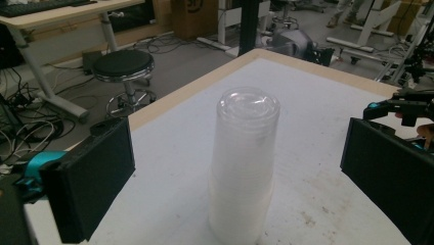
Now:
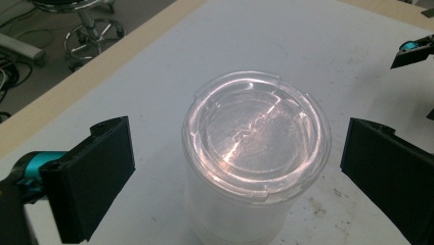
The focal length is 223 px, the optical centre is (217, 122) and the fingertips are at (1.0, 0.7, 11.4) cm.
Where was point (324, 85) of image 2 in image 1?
[316, 134]
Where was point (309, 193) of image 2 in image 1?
[302, 208]
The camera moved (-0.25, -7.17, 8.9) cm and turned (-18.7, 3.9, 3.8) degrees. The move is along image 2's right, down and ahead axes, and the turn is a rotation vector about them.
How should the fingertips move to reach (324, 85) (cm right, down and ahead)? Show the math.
Match in image 1: (316, 134)
Lens distortion: small
Without the rotation = (316, 134) rotated by (18.7, -3.9, -3.8) degrees = (300, 54)
Shift in y = 54 - 85 = -31 px
Pixels from centre = 54 - 122 = -68 px
Depth = (focal length · move down - pixels from centre · move ahead) / shift = (223 · (-7.17) - (-68) · 8.9) / (-31) = (-1598.91 - (-605.2)) / (-31) = -993.71 / (-31) = 32.1 cm
Right of the camera ≈ 15.6 cm
Down from the camera ≈ -5.4 cm
From the fingertips = (right, down, depth) - fingertips = (15.6, -5.4, 32.1) - (1.0, 0.7, 11.4) = (14.6, -6.1, 20.7) cm
Would the fingertips close on that exact spot? no
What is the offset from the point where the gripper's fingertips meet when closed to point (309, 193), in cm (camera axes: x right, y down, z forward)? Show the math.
Match in image 1: (302, 208)
Lens distortion: small
Without the rotation = (302, 208) rotated by (18.7, -3.9, -3.8) degrees = (283, 126)
Shift in y = 126 - 193 = -67 px
Pixels from centre = 126 - 122 = 4 px
Depth = (focal length · move down - pixels from centre · move ahead) / shift = (223 · (-7.17) - 4 · 8.9) / (-67) = (-1598.91 - 35.6) / (-67) = -1634.51 / (-67) = 24.4 cm
Right of the camera = (x - centre x) · depth / focal length = (309 - 217) · 24.4 / 223 = 10.1 cm
Down from the camera = (y - centre y) · depth / focal length = (193 - 122) · 24.4 / 223 = 7.8 cm
From the fingertips = (right, down, depth) - fingertips = (10.1, 7.8, 24.4) - (1.0, 0.7, 11.4) = (9.1, 7.1, 13.0) cm
Would the fingertips close on that exact spot? no
